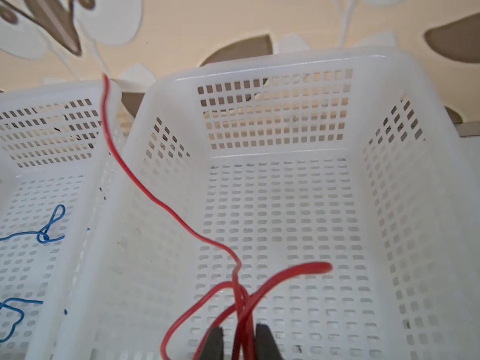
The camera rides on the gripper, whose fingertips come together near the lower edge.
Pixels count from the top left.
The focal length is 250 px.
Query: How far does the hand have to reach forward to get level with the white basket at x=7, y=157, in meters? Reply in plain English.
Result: Along the tool axis, the white basket at x=7, y=157 sits beyond the tool tip by 0.288 m.
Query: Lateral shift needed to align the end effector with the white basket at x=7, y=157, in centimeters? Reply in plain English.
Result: For the fingers to line up with the white basket at x=7, y=157, the hand should shift 32.6 cm to the left.
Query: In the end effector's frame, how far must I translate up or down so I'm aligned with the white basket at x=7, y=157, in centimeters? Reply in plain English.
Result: The TCP, moving up or down in gripper coordinates to center on the white basket at x=7, y=157, needs to go 3.0 cm down.
